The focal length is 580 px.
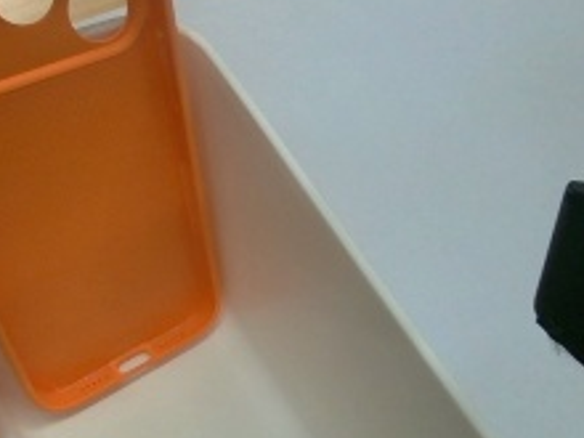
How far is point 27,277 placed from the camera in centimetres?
16.2

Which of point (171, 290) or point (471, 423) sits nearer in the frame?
point (471, 423)

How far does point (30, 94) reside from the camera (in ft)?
0.459

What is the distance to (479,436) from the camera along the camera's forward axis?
12.9 cm

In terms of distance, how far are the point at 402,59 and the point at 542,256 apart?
0.401 ft

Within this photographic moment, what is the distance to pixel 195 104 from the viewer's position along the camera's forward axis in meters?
0.173

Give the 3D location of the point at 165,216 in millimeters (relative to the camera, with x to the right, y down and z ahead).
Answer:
(-41, -1, 182)

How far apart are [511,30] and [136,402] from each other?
0.965 ft

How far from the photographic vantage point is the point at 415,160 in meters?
0.287

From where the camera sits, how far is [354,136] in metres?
0.284

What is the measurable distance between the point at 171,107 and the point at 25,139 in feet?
0.139

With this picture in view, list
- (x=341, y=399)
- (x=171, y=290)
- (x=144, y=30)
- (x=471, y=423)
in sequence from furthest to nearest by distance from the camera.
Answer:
(x=171, y=290), (x=341, y=399), (x=144, y=30), (x=471, y=423)

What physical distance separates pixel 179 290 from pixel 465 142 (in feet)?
0.566

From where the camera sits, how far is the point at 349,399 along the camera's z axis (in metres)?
0.172

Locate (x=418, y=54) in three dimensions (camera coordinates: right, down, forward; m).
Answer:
(0.065, -0.087, 0.324)

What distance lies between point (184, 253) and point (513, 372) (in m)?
0.146

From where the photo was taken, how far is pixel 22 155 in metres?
0.145

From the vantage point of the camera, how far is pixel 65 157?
0.153 meters

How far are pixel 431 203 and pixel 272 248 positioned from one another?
0.127 meters

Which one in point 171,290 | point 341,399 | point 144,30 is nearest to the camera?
point 144,30

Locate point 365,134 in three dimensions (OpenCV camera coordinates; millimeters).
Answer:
(34, -40, 287)

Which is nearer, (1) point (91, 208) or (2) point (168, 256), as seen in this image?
(1) point (91, 208)
